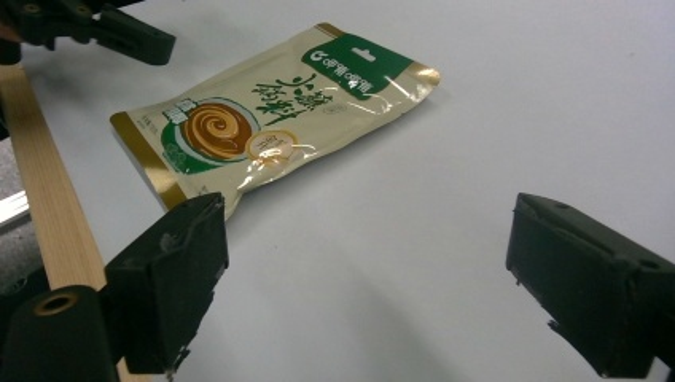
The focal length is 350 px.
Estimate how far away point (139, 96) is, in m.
0.255
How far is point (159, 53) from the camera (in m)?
0.214
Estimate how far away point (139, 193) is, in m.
0.201
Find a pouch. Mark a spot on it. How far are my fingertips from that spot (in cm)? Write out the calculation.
Where the fingertips would meet: pixel (364, 210), depth ≈ 11.2 cm
Pouch: pixel (263, 120), depth ≈ 21.3 cm
Ahead = object depth - fingertip depth = 21.3 - 11.2 = 10.1 cm
Right of the fingertips ≈ -5.4 cm
Down from the fingertips ≈ -5.0 cm
Distance = sqrt(ahead^2 + right^2 + down^2) = sqrt(10.1^2 + (-5.4)^2 + (-5.0)^2) = 12.5 cm
